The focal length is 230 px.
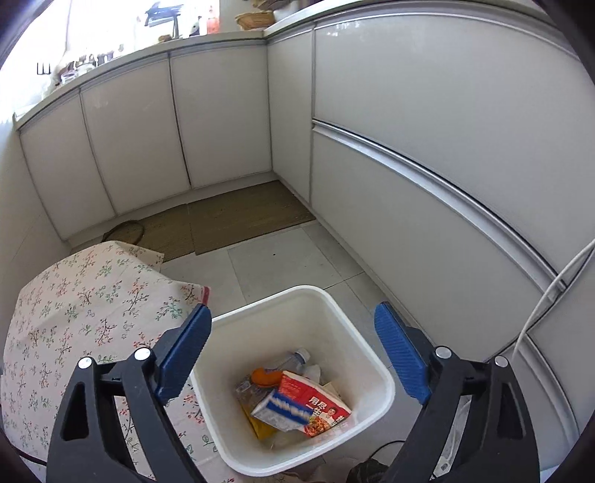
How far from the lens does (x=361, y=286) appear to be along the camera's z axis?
66.5 cm

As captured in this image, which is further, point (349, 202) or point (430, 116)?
point (349, 202)

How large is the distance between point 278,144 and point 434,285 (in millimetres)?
817

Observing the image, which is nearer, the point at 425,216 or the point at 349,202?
the point at 425,216

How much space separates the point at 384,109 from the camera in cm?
36.8

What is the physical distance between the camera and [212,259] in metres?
0.76

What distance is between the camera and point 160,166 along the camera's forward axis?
82.6 centimetres

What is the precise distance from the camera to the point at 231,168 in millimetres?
996

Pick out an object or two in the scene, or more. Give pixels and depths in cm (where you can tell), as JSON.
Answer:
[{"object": "white bin", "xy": [334, 347], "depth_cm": 34.7}, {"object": "floral cloth", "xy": [74, 316]}, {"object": "plastic bottle", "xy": [298, 359], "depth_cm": 43.7}, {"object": "white cable", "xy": [543, 298]}, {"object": "red carton", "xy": [320, 405], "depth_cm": 33.4}, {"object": "blue-and-white pack", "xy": [283, 409], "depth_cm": 32.1}]

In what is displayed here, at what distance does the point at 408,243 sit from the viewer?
0.43 meters

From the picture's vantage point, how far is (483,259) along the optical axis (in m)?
0.27

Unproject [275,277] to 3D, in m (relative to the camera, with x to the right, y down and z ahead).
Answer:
(-0.054, 0.097, 0.703)

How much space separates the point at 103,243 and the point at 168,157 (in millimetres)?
546

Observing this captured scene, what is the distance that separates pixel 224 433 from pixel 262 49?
3.774 ft

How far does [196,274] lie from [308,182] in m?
0.49

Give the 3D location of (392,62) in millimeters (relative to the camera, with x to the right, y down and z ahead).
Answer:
(185, -340, 292)

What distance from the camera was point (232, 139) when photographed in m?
0.91

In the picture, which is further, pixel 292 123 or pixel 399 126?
pixel 292 123
